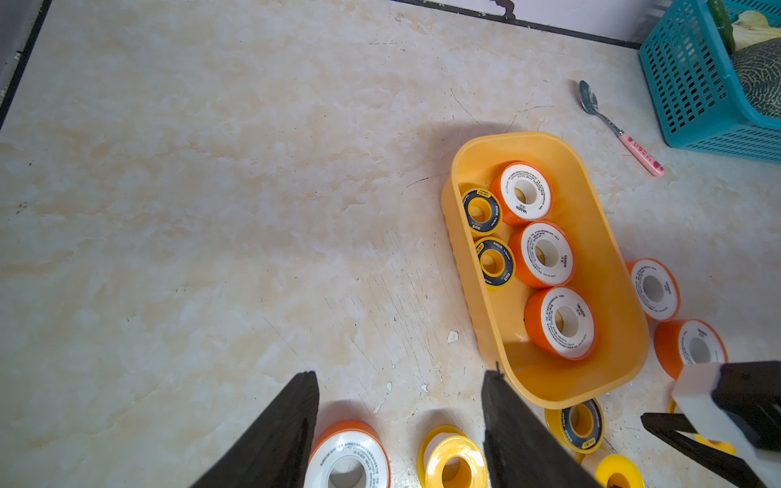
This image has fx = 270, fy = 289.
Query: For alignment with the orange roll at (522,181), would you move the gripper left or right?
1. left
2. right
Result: 2.
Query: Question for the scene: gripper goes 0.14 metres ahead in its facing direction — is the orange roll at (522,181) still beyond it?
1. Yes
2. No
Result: 1.
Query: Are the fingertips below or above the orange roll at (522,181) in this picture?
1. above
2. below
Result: 2.
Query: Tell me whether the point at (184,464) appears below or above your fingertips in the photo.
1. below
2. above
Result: 1.
